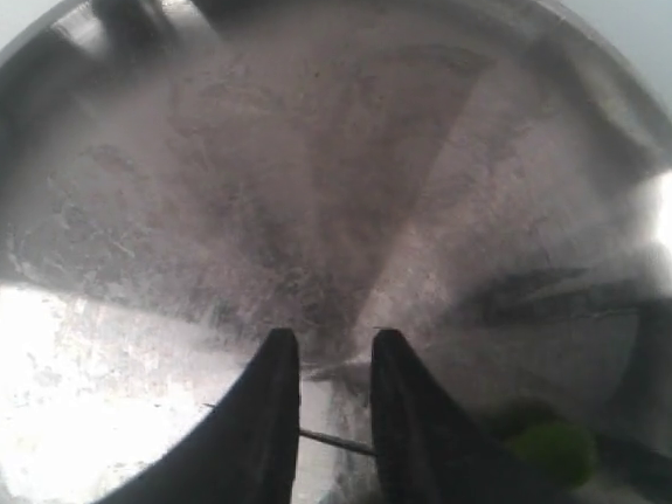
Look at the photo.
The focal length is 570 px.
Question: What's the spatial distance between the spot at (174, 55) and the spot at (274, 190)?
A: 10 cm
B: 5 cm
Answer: B

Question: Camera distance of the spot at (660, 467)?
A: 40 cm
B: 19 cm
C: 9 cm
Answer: B

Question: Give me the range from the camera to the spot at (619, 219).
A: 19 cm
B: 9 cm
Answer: A

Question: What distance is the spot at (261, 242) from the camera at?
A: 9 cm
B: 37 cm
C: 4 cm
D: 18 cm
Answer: D

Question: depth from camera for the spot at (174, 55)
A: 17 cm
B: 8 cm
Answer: A

